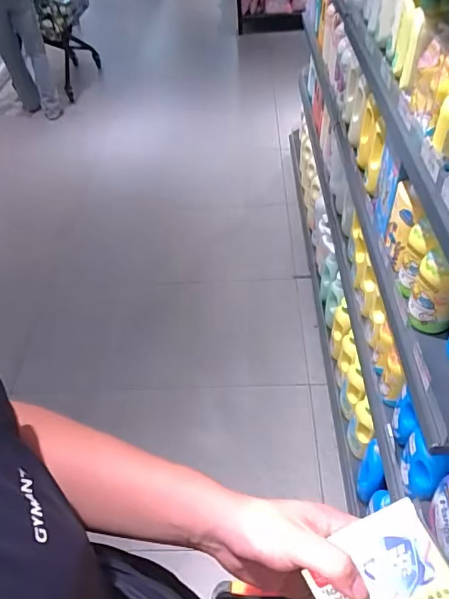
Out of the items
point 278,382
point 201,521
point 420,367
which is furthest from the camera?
point 278,382

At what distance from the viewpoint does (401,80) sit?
107.0cm

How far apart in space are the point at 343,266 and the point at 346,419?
1.794ft

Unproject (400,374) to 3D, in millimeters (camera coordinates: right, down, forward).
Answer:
(435, 185, 1140)

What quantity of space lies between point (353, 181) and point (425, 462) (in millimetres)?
938

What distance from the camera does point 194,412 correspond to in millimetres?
1948

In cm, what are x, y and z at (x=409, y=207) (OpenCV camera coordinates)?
(39.7, -19.5, 101.2)

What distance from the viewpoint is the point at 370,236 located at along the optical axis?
1295 millimetres

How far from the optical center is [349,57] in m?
1.668

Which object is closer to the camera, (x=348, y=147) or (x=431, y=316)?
(x=431, y=316)

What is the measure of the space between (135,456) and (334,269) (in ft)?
4.889

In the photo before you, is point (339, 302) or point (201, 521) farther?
point (339, 302)

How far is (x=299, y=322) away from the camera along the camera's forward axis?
2103 millimetres

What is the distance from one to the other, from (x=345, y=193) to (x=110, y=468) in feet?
4.810

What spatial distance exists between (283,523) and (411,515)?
95mm

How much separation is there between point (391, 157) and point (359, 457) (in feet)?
2.851

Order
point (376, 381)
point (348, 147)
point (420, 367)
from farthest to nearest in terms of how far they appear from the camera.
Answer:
point (348, 147) → point (376, 381) → point (420, 367)

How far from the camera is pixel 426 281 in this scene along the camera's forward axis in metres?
0.927

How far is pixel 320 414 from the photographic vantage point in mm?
1755

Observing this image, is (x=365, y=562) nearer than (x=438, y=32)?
Yes

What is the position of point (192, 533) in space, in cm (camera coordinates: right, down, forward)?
(-2.6, 19.1, 37.5)

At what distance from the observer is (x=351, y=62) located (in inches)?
62.93

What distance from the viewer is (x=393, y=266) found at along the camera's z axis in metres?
1.094
